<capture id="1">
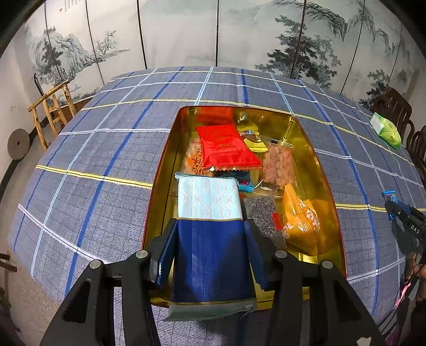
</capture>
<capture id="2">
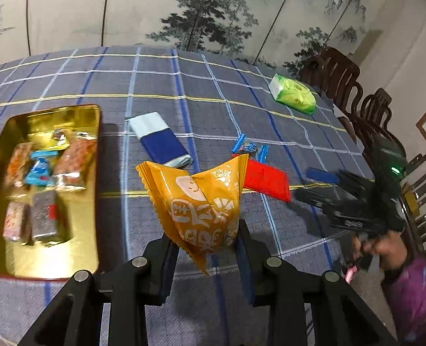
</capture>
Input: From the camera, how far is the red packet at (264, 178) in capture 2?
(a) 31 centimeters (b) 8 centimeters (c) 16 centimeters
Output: a
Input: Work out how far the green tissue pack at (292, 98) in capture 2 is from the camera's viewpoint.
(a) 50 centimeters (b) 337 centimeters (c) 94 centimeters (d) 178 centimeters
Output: a
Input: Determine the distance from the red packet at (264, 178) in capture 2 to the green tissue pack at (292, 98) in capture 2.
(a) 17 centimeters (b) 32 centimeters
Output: b
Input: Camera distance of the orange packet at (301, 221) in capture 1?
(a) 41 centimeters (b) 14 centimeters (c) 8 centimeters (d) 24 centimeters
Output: b
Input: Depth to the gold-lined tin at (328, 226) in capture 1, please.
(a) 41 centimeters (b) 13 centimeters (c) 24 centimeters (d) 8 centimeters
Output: b
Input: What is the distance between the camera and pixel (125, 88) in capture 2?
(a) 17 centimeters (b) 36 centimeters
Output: b
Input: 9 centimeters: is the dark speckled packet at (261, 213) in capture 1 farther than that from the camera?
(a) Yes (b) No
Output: a
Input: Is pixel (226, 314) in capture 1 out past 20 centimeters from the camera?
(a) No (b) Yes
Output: a
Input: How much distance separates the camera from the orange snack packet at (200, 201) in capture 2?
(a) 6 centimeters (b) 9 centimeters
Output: b
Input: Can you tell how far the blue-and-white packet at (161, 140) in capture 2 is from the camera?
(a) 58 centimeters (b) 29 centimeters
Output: b
